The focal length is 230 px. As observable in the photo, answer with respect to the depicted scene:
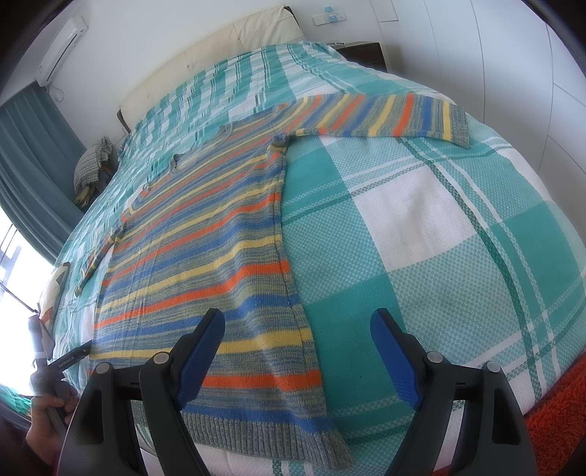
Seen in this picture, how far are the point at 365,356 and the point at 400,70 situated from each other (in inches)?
78.56

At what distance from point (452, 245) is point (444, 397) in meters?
0.109

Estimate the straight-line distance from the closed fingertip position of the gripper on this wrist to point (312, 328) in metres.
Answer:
0.018

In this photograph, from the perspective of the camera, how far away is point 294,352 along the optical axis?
123 mm

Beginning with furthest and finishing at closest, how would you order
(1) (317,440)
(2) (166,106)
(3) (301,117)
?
(2) (166,106) > (3) (301,117) > (1) (317,440)

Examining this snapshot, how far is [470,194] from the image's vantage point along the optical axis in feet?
0.438

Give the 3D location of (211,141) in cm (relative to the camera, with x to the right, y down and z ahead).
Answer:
(-18.1, -23.5, 41.3)

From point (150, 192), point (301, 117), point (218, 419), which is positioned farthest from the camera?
point (150, 192)

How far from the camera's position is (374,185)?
178mm

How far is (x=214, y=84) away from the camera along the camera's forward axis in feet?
3.382

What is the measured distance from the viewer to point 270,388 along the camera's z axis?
0.124 metres

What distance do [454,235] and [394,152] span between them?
107mm

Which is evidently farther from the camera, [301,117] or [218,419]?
[301,117]

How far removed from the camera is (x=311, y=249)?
0.170m

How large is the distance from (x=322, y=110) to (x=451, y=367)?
34.5cm

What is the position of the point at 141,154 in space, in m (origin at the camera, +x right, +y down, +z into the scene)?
(-0.959, -0.602, 1.055)

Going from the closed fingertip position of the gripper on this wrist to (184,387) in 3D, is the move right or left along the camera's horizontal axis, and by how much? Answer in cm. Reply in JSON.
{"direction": "left", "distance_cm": 3.9}

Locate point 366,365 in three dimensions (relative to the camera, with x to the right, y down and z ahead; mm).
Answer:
(40, 65, 113)

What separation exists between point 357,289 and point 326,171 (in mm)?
128

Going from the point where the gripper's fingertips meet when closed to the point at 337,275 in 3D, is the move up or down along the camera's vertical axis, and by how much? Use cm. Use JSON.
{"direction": "up", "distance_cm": 2.0}

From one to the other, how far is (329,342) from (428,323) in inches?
2.41

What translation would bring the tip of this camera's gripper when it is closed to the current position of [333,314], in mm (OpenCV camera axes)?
(22, 3, 8)

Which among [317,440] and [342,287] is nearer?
[317,440]

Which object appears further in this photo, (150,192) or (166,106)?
(166,106)

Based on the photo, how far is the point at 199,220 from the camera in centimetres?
25.6

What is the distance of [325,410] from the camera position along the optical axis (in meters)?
0.103

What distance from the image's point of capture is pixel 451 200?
0.139 meters
